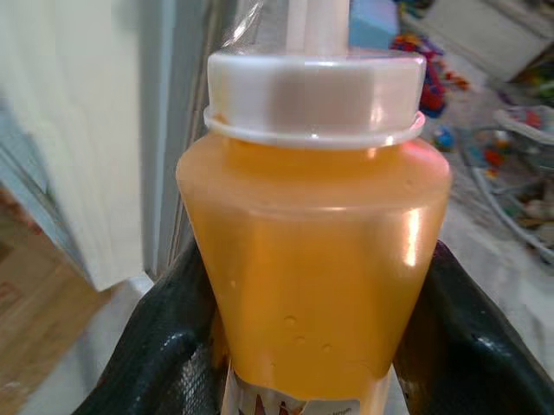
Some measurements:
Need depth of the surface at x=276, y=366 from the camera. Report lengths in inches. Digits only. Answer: 2.6
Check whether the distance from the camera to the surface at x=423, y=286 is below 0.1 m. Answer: yes
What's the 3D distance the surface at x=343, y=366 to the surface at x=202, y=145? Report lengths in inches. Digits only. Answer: 1.9
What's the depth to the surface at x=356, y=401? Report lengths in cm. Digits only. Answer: 7.1
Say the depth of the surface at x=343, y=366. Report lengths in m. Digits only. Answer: 0.066
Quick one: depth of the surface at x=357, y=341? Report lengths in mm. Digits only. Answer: 63
